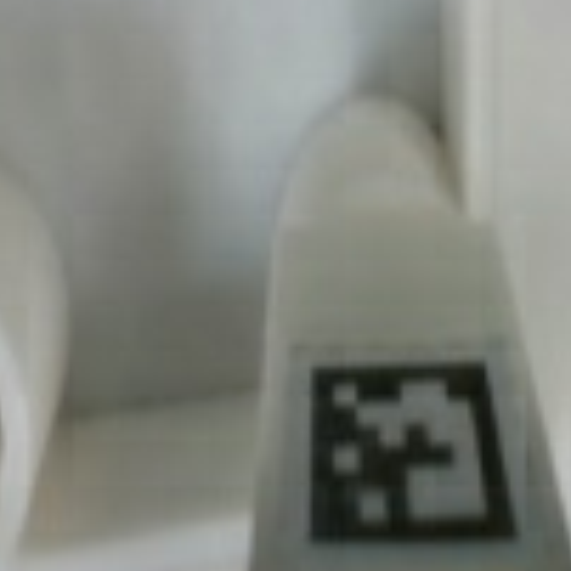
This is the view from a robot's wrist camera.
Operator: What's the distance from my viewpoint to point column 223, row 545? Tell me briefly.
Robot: Point column 223, row 545 appears at a camera distance of 0.140 meters.
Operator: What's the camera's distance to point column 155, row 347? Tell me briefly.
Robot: Point column 155, row 347 has a depth from the camera of 0.160 meters.
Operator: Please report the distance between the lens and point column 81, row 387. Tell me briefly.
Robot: The camera is separated from point column 81, row 387 by 0.161 meters.
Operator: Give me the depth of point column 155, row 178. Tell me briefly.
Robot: The camera is separated from point column 155, row 178 by 0.154 meters.
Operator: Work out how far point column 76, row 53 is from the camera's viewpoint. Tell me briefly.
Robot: Relative to the camera, point column 76, row 53 sits at a depth of 0.149 meters.
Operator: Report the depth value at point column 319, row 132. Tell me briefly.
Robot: Point column 319, row 132 has a depth from the camera of 0.149 meters.
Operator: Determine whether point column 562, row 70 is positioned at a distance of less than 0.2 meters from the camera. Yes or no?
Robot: yes
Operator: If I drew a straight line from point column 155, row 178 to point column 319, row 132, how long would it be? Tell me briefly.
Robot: Taking depth into account, point column 155, row 178 and point column 319, row 132 are 0.028 meters apart.
